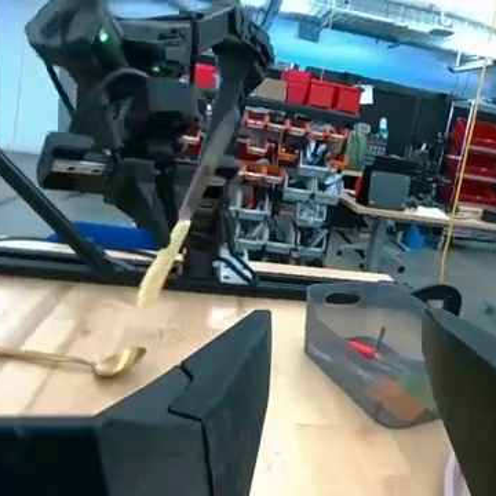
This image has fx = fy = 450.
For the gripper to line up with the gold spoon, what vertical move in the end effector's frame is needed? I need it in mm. 209 millimetres down
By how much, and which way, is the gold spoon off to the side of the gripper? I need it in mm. 205 millimetres to the left
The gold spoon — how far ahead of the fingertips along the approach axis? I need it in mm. 280 millimetres
